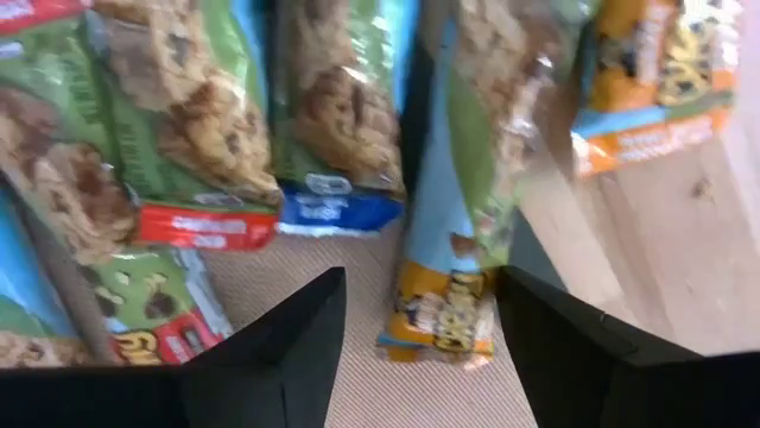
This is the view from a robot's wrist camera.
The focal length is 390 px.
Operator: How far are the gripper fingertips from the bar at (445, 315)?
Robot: That's about 1.3 centimeters.
